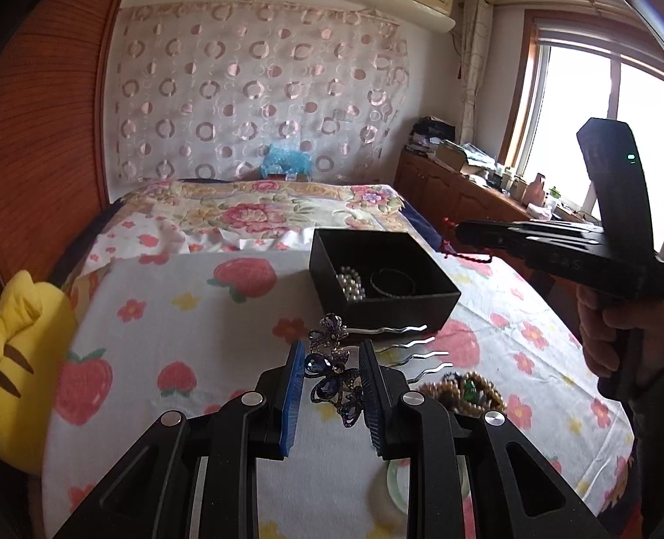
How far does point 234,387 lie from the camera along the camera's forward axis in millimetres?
192

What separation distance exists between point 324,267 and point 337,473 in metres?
0.189

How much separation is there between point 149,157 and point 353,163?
1.629 m

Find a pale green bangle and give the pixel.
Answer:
(398, 485)

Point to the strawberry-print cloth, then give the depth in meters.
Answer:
[193,332], 0.227 meters

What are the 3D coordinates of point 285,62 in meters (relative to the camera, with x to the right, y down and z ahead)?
(-0.329, -1.494, 1.502)

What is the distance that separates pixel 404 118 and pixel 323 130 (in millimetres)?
716

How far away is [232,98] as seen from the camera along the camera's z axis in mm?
1551

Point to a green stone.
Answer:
(471, 394)

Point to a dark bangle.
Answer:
[392,283]

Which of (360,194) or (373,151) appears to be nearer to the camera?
(360,194)

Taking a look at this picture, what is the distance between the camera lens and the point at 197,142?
5.418 feet

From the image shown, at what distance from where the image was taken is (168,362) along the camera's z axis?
0.194m

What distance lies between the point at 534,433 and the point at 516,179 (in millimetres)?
1874

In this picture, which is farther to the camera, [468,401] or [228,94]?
[228,94]

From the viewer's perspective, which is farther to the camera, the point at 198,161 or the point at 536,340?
the point at 198,161

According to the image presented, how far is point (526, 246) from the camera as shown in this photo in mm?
129

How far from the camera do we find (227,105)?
1565mm

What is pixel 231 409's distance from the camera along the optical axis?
2.70 inches

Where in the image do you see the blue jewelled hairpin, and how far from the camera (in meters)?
(333, 376), 0.115 meters

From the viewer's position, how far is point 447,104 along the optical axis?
1.921 meters

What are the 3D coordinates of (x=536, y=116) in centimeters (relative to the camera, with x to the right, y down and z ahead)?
(152.2, -116.8, 134.3)

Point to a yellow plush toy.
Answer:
(20, 368)
